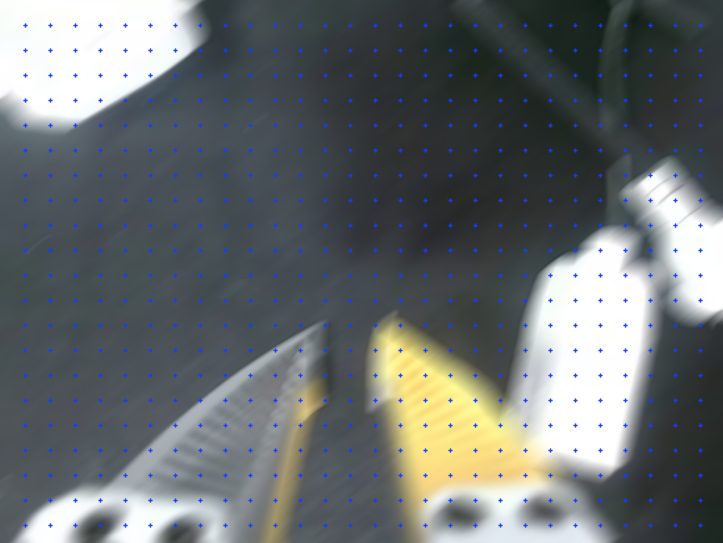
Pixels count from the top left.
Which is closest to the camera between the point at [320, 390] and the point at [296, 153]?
The point at [320, 390] is nearer.
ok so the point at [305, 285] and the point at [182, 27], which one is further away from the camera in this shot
The point at [305, 285], by depth.
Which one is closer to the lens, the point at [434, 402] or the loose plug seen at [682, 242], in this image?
I'd say the point at [434, 402].
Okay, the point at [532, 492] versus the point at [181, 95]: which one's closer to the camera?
The nearer one is the point at [532, 492].
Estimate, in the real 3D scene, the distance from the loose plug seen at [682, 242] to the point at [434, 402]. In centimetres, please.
Around 8.0cm, point to point.
